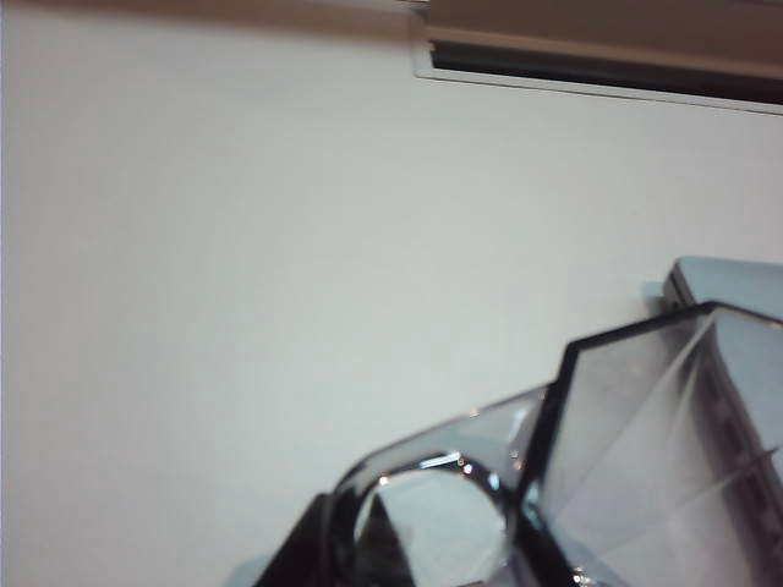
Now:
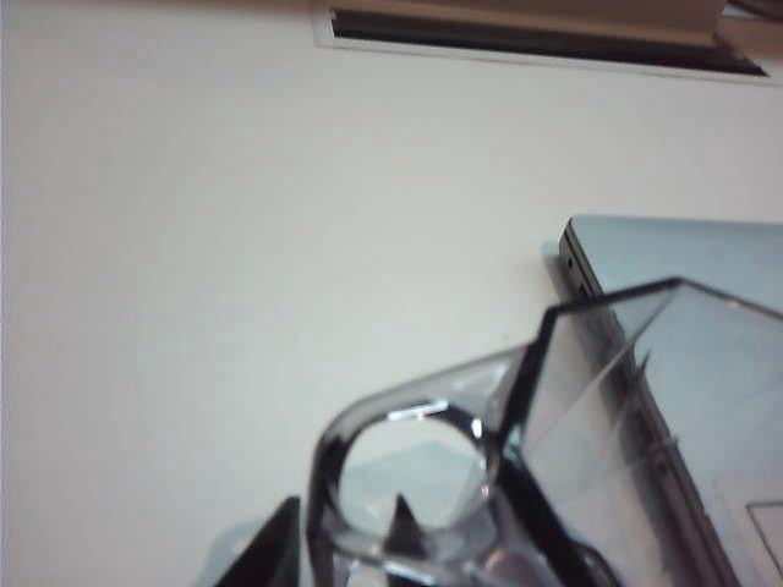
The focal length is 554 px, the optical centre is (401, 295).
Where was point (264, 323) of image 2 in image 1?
[357, 346]
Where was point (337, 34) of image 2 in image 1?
[435, 65]
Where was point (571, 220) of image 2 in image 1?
[679, 262]
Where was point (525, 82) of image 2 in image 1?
[625, 117]
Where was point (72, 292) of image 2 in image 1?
[180, 303]
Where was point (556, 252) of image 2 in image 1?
[659, 294]
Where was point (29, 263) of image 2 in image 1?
[142, 272]
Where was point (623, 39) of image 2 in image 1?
[729, 76]
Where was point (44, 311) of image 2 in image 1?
[153, 318]
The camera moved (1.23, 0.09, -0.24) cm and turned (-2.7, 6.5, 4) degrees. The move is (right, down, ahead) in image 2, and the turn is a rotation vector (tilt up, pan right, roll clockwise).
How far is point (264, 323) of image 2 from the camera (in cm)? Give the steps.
Match in image 1: (357, 346)
Lens distortion: small
Without the rotation = (357, 346) rotated by (2.7, -6.5, -4) degrees = (296, 326)
Disparity in x = 296 - 264 = 32 px
Pixels from centre = 296 - 401 = -105 px
Depth = (focal length * move right - pixels from centre * move ahead) / disparity = (554 * 1.23 - (-105) * (-0.24)) / 32 = (681.42 - 25.2) / 32 = 656.22 / 32 = 20.5 cm
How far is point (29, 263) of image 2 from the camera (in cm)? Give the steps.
Match in image 1: (142, 272)
Lens distortion: small
Without the rotation = (142, 272) rotated by (2.7, -6.5, -4) degrees = (58, 265)
Disparity in x = 58 - 29 = 29 px
Pixels from centre = 58 - 401 = -343 px
Depth = (focal length * move right - pixels from centre * move ahead) / disparity = (554 * 1.23 - (-343) * (-0.24)) / 29 = (681.42 - 82.32) / 29 = 599.1 / 29 = 20.7 cm
